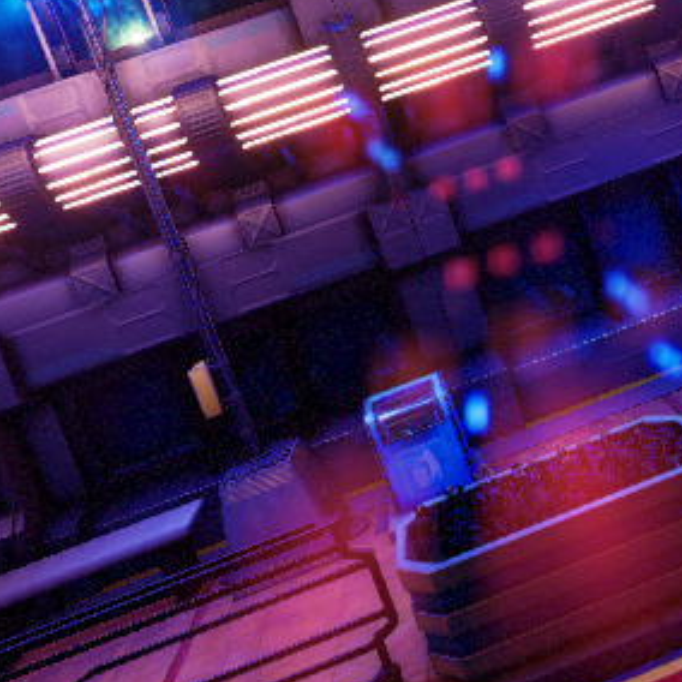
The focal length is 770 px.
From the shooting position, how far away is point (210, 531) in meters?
9.53

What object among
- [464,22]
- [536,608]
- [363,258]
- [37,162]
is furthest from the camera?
[363,258]

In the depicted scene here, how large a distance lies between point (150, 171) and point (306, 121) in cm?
156

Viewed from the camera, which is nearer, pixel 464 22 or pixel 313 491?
pixel 464 22

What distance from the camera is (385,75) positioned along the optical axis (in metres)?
7.49

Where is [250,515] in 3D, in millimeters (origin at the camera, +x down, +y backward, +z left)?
(1558, -7891, 760)

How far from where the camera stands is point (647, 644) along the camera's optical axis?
4.94m

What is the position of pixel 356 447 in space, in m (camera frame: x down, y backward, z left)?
(1.15, -9.20, -0.25)

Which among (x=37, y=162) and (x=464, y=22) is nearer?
(x=464, y=22)

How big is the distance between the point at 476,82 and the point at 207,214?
332cm

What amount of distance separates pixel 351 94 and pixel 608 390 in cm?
450

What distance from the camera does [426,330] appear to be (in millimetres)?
9268

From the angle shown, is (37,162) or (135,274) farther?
(135,274)

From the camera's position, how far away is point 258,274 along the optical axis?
8.86 m

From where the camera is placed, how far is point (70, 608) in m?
9.49

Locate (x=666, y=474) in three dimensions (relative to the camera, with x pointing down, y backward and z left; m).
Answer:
(0.85, -4.83, -2.09)

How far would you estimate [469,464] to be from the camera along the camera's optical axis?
7.68 meters

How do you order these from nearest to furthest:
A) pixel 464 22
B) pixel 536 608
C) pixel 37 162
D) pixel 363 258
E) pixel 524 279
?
pixel 536 608, pixel 464 22, pixel 37 162, pixel 363 258, pixel 524 279

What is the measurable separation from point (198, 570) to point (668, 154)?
6.41m

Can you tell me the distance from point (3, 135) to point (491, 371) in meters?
5.85

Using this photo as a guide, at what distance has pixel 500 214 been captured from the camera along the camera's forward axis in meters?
8.49

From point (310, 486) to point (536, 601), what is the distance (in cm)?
333

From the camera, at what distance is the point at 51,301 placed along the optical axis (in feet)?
29.8
